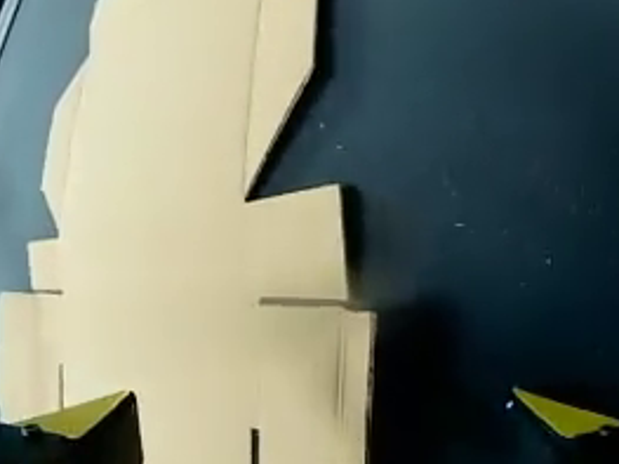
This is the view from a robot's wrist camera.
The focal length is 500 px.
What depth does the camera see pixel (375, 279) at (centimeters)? Pixel (375, 279) has a depth from the camera of 14.9 centimeters.
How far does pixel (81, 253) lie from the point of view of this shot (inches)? Pixel (81, 253) appears at a camera distance of 11.2 inches.
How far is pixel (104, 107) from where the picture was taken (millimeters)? Pixel (104, 107) sits 292 millimeters from the camera.
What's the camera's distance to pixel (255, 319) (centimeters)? Along the camera's viewing axis, pixel (255, 319) is 17.9 centimeters out.
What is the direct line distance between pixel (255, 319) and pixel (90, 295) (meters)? The distance separating pixel (255, 319) and pixel (90, 295) is roughly 0.142 meters.
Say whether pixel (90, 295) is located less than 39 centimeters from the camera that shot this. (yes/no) yes
